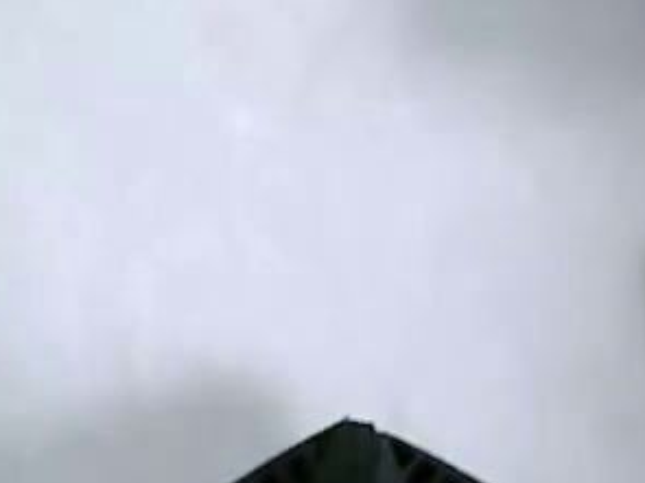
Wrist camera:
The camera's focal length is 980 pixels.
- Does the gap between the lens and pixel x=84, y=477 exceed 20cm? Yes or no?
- No.
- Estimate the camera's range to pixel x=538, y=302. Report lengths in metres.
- 0.153m.
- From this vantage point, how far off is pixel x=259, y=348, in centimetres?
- 15.4cm.
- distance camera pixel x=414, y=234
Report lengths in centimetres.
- 15.8cm.
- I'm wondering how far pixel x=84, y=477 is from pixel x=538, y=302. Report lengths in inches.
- 2.9in.
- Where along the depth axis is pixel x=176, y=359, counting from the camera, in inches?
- 6.1in.
